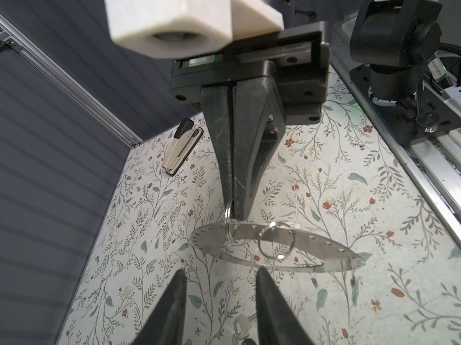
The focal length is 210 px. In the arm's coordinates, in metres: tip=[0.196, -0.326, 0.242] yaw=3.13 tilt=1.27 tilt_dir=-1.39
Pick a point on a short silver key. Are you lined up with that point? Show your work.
Short silver key: at (243, 324)
Going straight down, the gripper lands at: (323, 331)
Offset right in the picture ≈ -0.101 m
Offset up in the picture ≈ 0.013 m
Picture right, in the arm's axes = (cos(yaw), sin(yaw)) = (cos(3.13), sin(3.13)) = (-1.000, 0.012)
Picture up, in the arm's axes = (-sin(yaw), cos(yaw)) = (-0.012, -1.000)
Move = offset right · picture right + offset up · picture up = -0.101 · (-1.000, 0.012) + 0.013 · (-0.012, -1.000) = (0.101, -0.014) m
New position = tip + move = (0.196, -0.326) + (0.101, -0.014) = (0.297, -0.340) m
Length of the move = √(0.101² + (-0.014)²) = 0.102 m
Lined up (within 0.02 m)? 0.102 ≥ 0.02, so no
